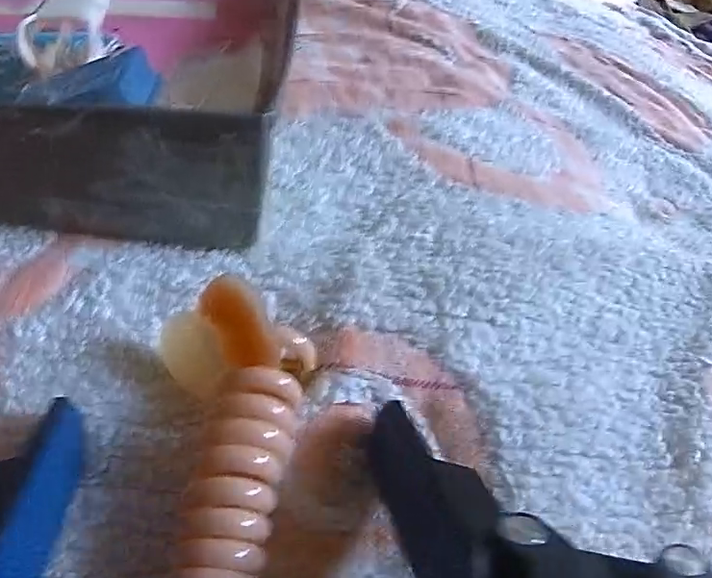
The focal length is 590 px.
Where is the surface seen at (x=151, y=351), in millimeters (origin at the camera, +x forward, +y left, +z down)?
(128, 46, 15)

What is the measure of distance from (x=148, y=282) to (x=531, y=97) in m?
0.216

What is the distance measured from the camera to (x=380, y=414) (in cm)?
11.4

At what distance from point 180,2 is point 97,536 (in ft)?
0.962

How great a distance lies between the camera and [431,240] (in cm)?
16.8

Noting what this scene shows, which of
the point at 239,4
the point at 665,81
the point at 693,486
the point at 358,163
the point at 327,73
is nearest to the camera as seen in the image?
the point at 693,486

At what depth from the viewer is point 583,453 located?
127 millimetres

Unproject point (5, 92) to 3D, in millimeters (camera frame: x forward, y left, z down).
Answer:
(195, 136, -79)

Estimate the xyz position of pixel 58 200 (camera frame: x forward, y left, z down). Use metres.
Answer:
(0.139, 0.077, -0.023)

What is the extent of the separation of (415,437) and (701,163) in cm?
25.5

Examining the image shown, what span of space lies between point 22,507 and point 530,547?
74mm

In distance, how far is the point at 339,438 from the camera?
120 millimetres

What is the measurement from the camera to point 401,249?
162 mm

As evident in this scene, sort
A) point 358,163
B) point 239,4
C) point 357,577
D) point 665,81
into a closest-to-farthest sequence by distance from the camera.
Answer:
point 357,577, point 358,163, point 239,4, point 665,81

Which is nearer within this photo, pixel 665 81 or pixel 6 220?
pixel 6 220

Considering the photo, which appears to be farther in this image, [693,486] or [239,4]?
[239,4]

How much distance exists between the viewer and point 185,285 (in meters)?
0.142

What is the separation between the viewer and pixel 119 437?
0.112 meters

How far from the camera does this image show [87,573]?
91mm

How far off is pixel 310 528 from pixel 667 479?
8.7 cm

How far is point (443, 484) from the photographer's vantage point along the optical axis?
0.293 feet

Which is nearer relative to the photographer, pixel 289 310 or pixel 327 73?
pixel 289 310

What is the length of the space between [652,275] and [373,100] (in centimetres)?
12.8
